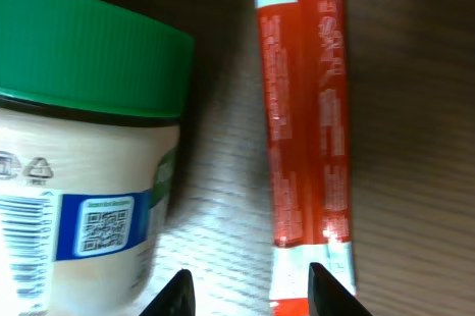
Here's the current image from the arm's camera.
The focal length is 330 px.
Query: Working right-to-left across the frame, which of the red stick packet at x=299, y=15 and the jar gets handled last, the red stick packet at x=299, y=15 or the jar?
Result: The jar
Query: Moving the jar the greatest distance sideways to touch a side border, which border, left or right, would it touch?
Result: Right
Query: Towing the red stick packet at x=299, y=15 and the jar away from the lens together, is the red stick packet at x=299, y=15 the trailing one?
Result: No
